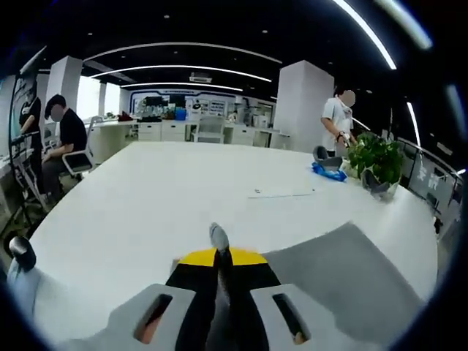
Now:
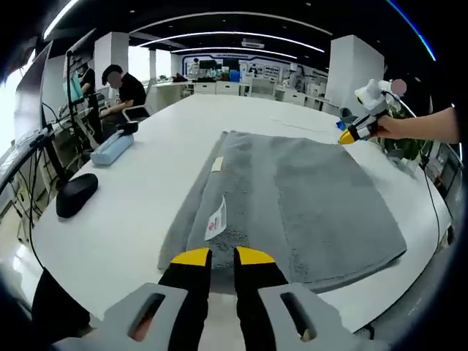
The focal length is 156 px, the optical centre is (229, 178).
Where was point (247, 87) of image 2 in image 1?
[194, 126]
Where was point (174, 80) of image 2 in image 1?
[119, 119]
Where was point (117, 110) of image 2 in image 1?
[57, 155]
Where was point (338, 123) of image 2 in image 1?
[315, 168]
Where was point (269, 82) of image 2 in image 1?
[217, 118]
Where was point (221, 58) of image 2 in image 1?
[168, 94]
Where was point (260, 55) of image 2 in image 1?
[206, 90]
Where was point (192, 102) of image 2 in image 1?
[128, 160]
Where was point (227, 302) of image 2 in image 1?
out of view
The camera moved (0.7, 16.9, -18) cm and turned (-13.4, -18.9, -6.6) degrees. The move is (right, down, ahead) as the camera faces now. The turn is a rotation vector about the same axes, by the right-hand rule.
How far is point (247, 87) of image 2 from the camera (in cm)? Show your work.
Match in image 1: (194, 126)
Lens distortion: too large to triangulate
Depth by eye ≈ 245.2 cm
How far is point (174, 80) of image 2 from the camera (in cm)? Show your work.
Match in image 1: (119, 119)
Lens distortion: too large to triangulate
Depth by eye ≈ 299.6 cm
